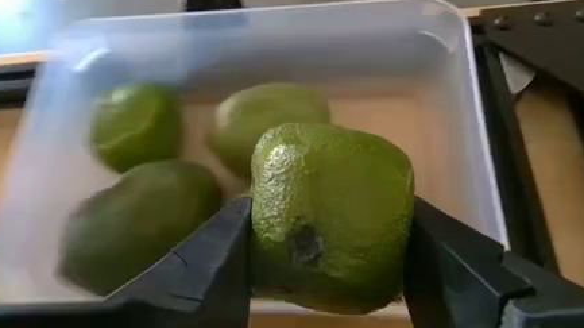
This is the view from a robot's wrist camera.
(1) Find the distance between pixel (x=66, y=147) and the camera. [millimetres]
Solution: Around 201 millimetres
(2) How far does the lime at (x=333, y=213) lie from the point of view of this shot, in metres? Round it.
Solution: Around 0.09 metres
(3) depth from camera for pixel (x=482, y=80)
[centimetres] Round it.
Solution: Around 22 centimetres
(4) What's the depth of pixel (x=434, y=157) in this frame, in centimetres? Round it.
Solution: Around 22 centimetres
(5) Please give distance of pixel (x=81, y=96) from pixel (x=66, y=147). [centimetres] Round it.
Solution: Around 3 centimetres
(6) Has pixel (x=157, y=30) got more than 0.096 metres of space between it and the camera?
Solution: Yes
